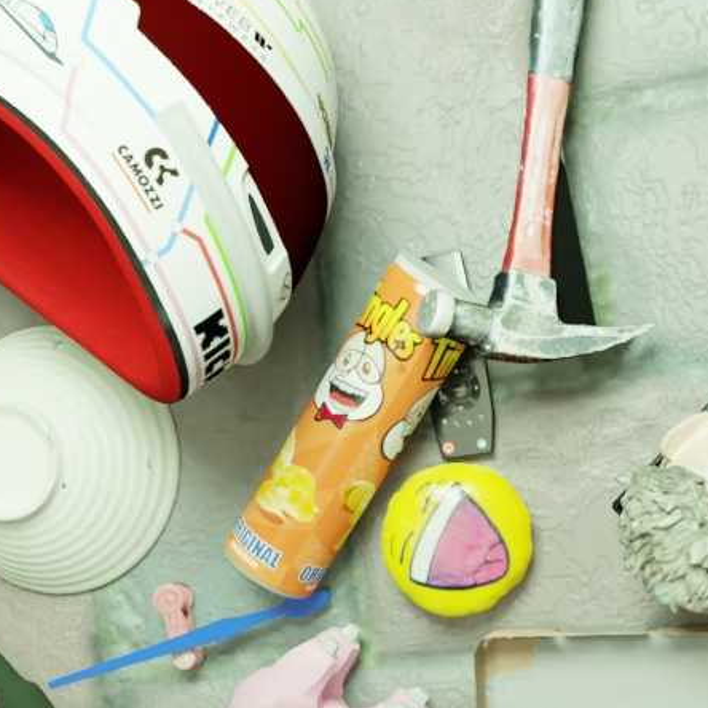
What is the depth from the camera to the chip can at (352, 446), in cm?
88.3
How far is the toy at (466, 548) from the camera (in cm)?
89.3
